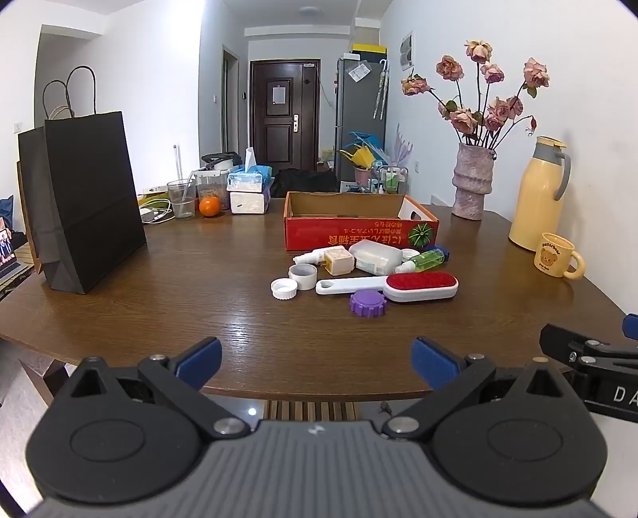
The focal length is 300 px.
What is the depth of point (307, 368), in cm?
33.1
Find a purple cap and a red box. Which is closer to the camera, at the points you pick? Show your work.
Purple cap: pixel (366, 303), depth ≈ 42.1 cm
Red box: pixel (318, 220), depth ≈ 58.1 cm
Depths: 42.1 < 58.1
Answer: purple cap
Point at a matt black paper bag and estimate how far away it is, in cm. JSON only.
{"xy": [80, 200], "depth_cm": 41.0}
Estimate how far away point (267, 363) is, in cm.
33.5
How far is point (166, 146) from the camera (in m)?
2.698
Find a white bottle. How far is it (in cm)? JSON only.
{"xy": [318, 256], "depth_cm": 54.4}
